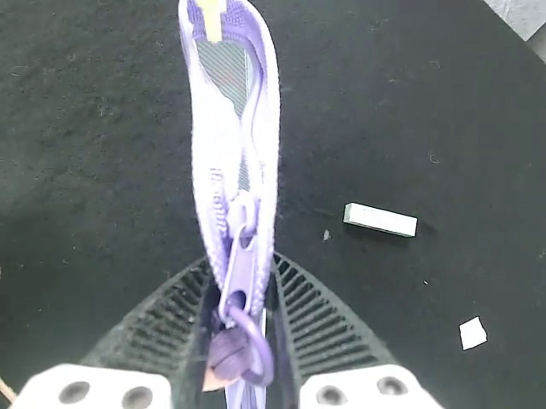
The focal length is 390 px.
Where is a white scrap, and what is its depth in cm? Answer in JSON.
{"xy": [471, 333], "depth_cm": 33.2}
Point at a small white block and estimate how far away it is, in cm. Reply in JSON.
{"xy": [381, 218], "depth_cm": 32.4}
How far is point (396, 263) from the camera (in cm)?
33.2
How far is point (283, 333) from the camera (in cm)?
9.6
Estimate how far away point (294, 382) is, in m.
0.08
